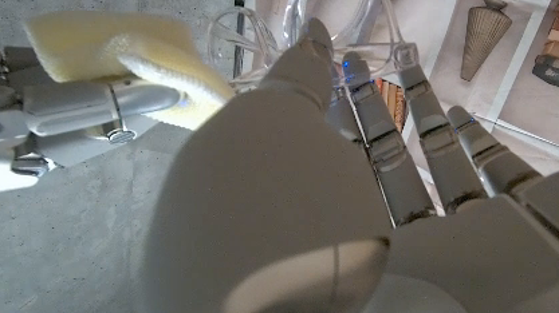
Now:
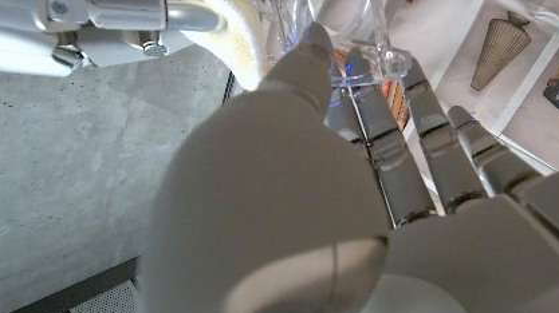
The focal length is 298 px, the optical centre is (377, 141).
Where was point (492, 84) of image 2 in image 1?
[481, 72]
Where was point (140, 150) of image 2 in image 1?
[150, 198]
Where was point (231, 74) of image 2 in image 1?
hidden
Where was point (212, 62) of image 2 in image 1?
hidden
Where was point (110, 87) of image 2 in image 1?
hidden
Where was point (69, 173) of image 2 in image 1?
[85, 233]
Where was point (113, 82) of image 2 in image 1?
hidden
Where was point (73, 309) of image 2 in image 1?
out of view
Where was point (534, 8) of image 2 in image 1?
out of view
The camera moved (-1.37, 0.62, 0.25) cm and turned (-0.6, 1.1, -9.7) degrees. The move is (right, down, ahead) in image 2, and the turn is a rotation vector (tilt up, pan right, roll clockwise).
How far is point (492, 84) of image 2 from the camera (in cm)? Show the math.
In image 1: (481, 72)
Lens distortion: small
Without the rotation = (481, 72) rotated by (0.6, -1.1, 9.7) degrees = (485, 87)
Parallax in x = 485 − 492 = -7 px, too small to triangulate
Depth ≈ 55.0 cm
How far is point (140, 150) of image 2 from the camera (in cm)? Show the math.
In image 1: (150, 198)
Lens distortion: small
Without the rotation = (150, 198) rotated by (0.6, -1.1, 9.7) degrees = (135, 156)
Parallax in y = 156 − 150 = 6 px, too small to triangulate
Depth ≈ 95.5 cm
